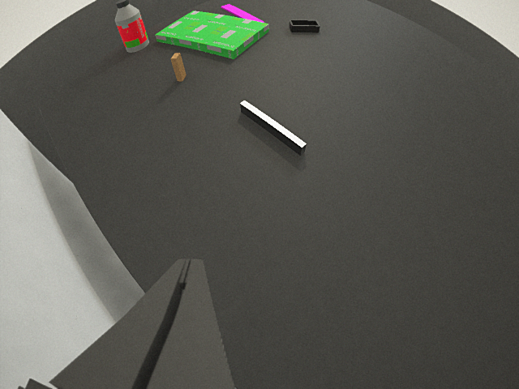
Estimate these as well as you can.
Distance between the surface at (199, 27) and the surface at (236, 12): 143 millimeters
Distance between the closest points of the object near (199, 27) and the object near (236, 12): 9 millimeters
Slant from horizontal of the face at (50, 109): 0°
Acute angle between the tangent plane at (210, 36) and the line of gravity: 90°
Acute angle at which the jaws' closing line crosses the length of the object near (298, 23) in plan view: 4°
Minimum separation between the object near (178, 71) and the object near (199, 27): 85 millimeters
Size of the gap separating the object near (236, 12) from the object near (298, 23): 62 millimeters
